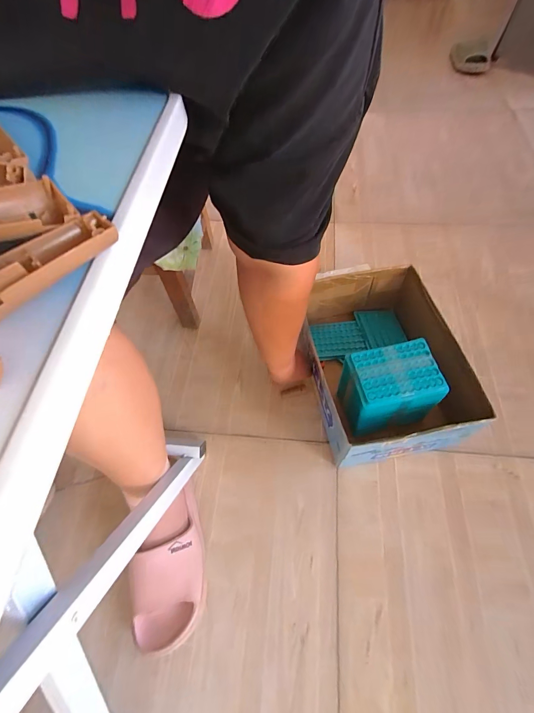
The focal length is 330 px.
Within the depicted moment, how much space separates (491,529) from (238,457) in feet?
1.37

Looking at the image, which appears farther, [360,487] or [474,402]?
[360,487]

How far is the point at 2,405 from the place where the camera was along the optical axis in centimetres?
8.8

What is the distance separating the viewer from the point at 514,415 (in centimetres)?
59.2

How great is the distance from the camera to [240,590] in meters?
0.49

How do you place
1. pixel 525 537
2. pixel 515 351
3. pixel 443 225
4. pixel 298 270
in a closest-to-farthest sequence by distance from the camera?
pixel 298 270 → pixel 525 537 → pixel 515 351 → pixel 443 225

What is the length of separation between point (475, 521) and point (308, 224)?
1.730 feet

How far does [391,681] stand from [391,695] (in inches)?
0.54

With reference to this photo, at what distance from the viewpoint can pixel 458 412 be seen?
0.52 meters

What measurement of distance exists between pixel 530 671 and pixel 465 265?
0.74 meters

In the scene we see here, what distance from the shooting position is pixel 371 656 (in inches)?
17.64

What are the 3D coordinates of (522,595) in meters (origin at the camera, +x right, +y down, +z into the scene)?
(0.365, 0.341, 0.472)

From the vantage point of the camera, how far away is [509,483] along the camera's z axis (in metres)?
0.55

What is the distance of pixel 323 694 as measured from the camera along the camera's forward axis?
0.43m

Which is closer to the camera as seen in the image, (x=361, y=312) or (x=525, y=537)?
(x=525, y=537)

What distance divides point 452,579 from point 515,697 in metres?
0.13

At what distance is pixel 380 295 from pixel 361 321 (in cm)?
6.3

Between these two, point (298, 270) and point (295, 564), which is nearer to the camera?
point (298, 270)

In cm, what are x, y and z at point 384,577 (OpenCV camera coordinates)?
(17.5, 32.8, 48.9)

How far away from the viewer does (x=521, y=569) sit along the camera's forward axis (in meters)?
0.49

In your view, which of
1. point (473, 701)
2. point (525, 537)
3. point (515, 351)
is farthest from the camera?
point (515, 351)

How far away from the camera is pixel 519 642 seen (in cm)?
44.5

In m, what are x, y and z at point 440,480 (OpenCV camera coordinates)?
(0.291, 0.207, 0.555)
